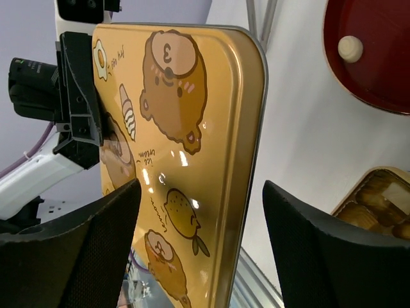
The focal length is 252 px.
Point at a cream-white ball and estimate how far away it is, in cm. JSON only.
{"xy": [350, 48], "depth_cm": 32.1}
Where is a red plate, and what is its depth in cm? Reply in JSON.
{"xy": [371, 77], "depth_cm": 30.2}
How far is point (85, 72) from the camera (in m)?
0.23
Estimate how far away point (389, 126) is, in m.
0.28
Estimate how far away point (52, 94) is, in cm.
30.2
